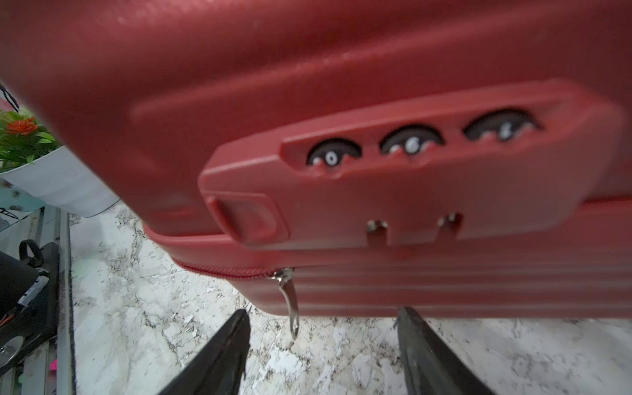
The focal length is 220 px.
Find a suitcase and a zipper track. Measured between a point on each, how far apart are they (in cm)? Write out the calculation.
Suitcase: pixel (391, 151), depth ≈ 5.8 cm
Zipper track: pixel (227, 273), depth ≈ 11.6 cm
Gap in the image plane ≈ 8.3 cm
Depth gap = 11.6 − 5.8 = 5.8 cm
Distance = √(gap in the image plane² + depth gap²) = √(8.3² + 5.8²) = 10.1 cm
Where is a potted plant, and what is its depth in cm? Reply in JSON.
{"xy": [64, 178], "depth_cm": 34.8}
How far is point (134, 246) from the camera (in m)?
0.311
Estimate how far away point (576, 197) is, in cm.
6.1
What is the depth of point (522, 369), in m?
0.138
